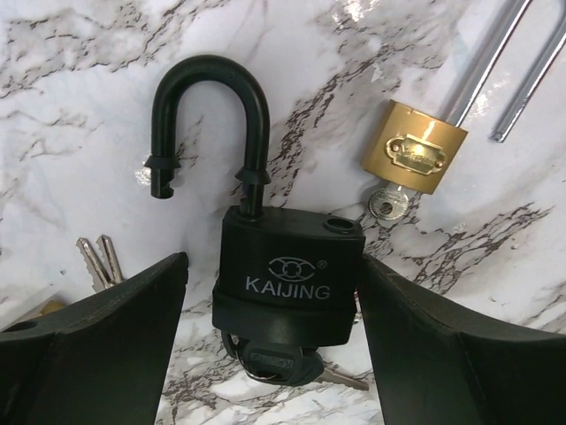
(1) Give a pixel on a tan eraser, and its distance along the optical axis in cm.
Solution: Not in view
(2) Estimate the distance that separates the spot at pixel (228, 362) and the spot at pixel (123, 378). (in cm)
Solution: Approximately 9.5 centimetres
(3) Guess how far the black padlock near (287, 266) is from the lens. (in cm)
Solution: Approximately 12.3 centimetres
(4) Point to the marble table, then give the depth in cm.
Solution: (80, 133), 12.8 centimetres
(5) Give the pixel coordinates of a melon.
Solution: Not found
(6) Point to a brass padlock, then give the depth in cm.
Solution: (413, 146), 12.1 centimetres
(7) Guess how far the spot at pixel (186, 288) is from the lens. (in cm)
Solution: Approximately 15.9 centimetres
